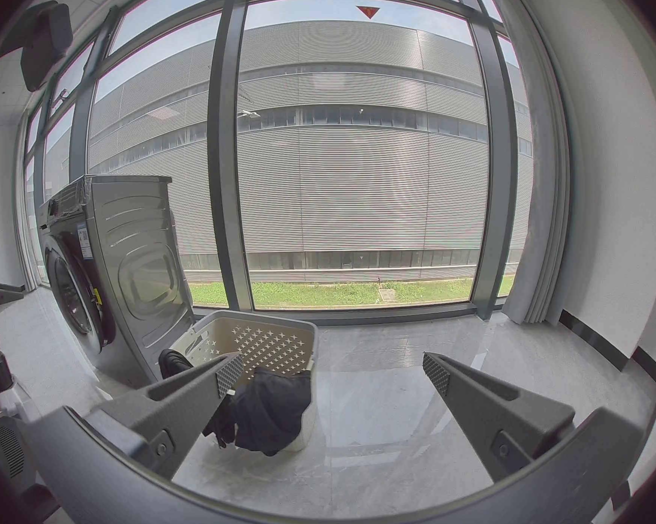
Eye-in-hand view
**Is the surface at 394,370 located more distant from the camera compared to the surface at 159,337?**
yes

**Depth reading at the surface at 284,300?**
approximately 113.0 cm

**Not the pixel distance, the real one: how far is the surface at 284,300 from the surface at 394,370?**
approximately 70.1 cm

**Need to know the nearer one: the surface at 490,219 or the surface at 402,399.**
the surface at 402,399

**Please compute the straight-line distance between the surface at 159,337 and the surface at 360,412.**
approximately 79.9 cm

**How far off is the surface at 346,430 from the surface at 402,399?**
approximately 24.3 cm

